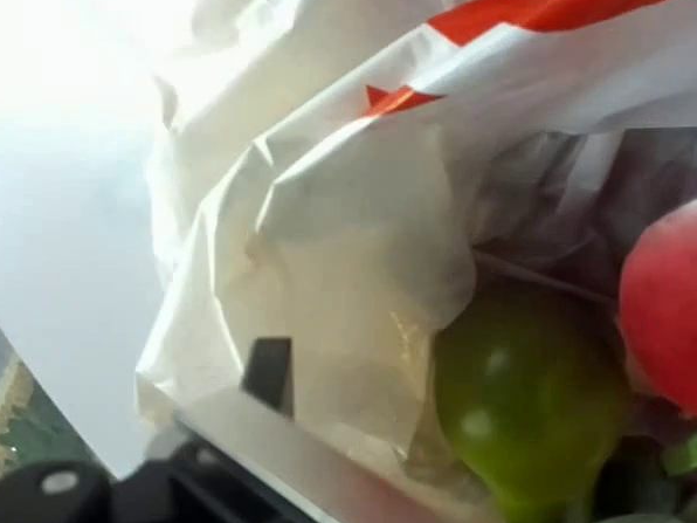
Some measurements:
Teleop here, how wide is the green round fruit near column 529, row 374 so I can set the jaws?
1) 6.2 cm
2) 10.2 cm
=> 1) 6.2 cm
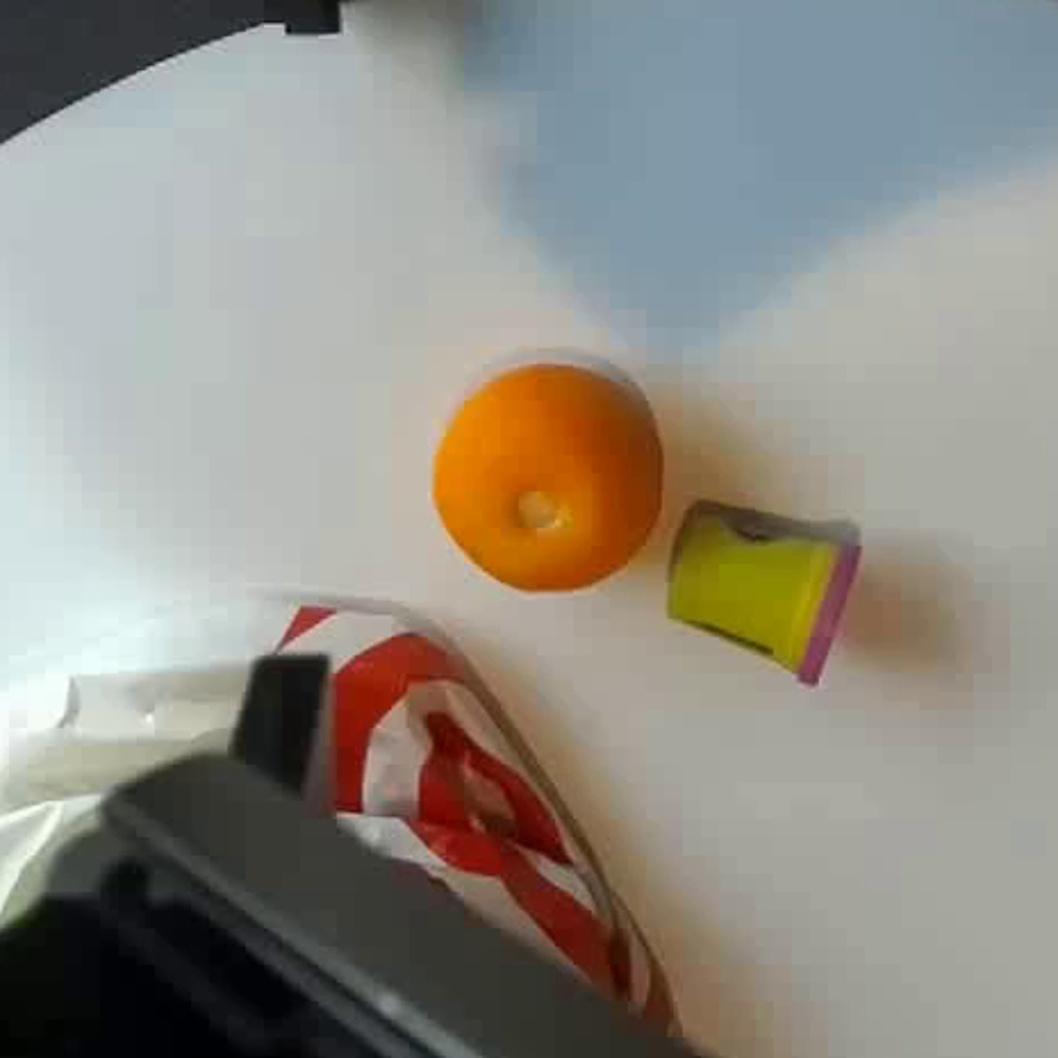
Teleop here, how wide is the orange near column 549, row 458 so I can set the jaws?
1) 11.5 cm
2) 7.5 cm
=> 2) 7.5 cm
